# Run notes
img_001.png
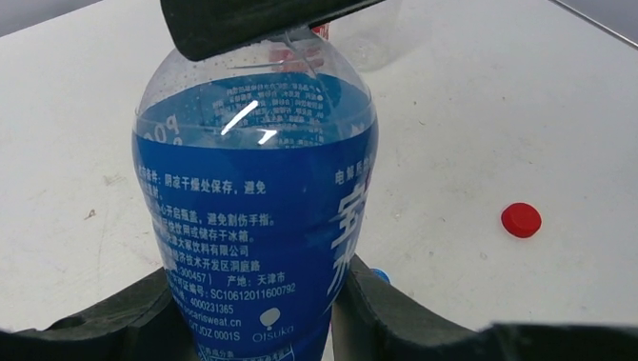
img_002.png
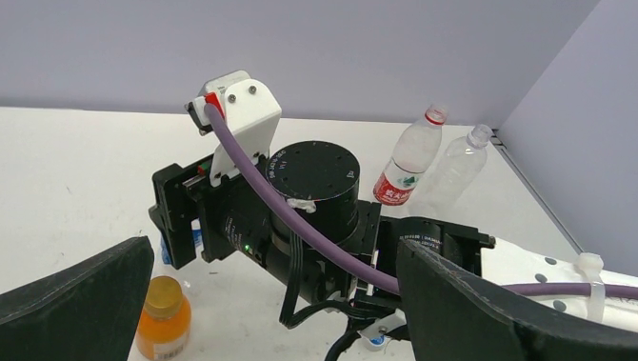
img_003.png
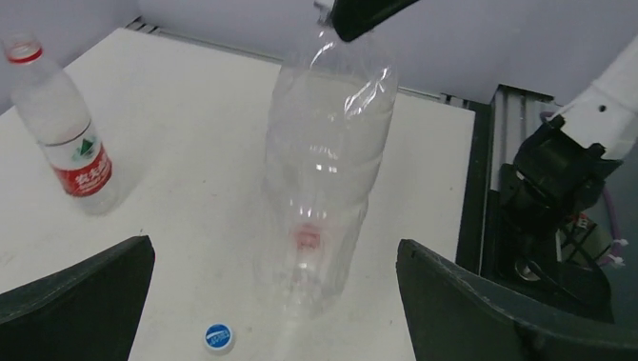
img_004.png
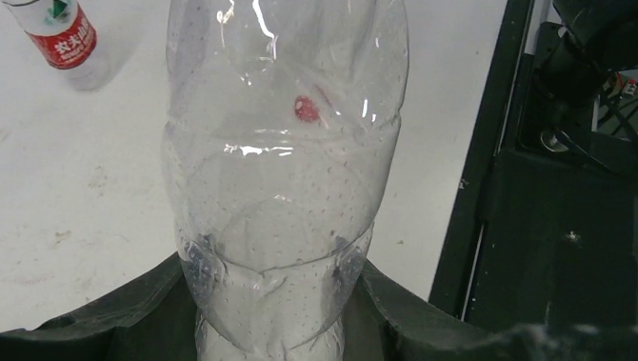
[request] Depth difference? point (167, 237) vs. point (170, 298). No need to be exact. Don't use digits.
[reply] Twelve inches
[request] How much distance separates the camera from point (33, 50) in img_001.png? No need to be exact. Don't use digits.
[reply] Eighteen inches
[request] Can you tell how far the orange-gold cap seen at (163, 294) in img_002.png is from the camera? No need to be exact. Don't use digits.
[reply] Sixteen inches
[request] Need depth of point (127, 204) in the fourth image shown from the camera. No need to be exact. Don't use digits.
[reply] Sixteen inches
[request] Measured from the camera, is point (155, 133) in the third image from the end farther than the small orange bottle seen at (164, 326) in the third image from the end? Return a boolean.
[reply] True
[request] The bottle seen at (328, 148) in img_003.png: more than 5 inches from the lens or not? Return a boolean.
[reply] True
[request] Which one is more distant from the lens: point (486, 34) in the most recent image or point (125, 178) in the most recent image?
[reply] Point (486, 34) in the most recent image
